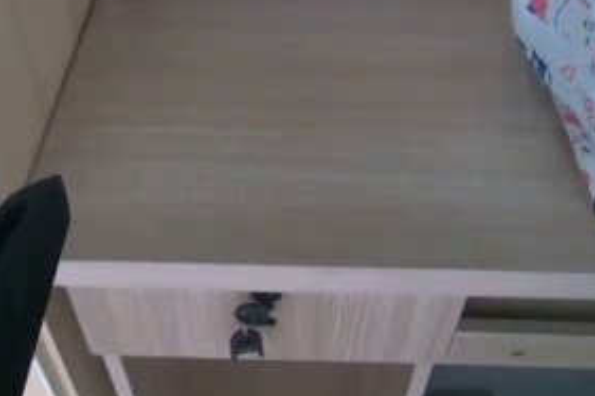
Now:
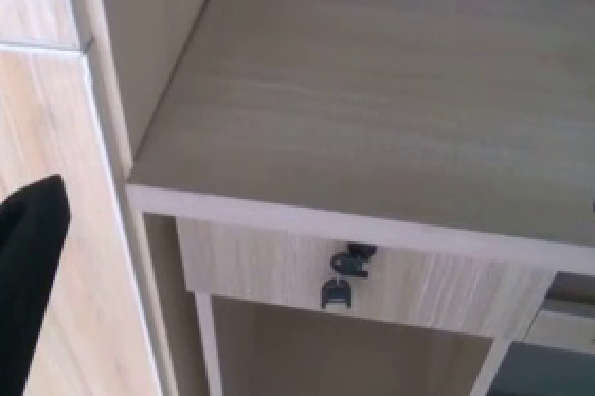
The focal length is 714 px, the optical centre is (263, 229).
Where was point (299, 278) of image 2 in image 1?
[206, 331]
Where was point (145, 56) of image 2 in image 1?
[7, 118]
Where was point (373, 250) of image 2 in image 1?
[278, 297]
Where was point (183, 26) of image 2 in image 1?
[52, 75]
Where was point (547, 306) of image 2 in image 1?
[463, 328]
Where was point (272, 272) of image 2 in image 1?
[176, 328]
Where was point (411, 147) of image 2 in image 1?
[306, 182]
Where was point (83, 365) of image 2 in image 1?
out of view
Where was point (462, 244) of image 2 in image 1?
[367, 282]
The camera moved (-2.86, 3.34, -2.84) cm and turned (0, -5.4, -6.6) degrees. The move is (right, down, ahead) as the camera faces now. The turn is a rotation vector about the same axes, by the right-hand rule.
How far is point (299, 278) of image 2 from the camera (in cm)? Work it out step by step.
Match in image 1: (206, 331)
Lens distortion: small
Without the rotation = (206, 331) rotated by (0, 5.4, 6.6) degrees = (262, 327)
Parallax in y = 327 - 278 = 49 px
Pixels from centre = 327 - 229 = 98 px
Depth = (focal length * move down - pixels from centre * move ahead) / parallax = (714 * 3.34 - 98 * (-2.84)) / 49 = (2384.76 - (-278.32)) / 49 = 2663.08 / 49 = 54.3 cm
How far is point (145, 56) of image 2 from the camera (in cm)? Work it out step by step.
Match in image 1: (7, 118)
Lens distortion: small
Without the rotation = (7, 118) rotated by (0, 5.4, 6.6) degrees = (94, 97)
Parallax in x = 94 - 145 = -51 px
Pixels from centre = 94 - 263 = -169 px
Depth = (focal length * move right - pixels from centre * move ahead) / parallax = (714 * (-2.86) - (-169) * (-2.84)) / (-51) = (-2042.04 - 479.96) / (-51) = -2522 / (-51) = 49.5 cm
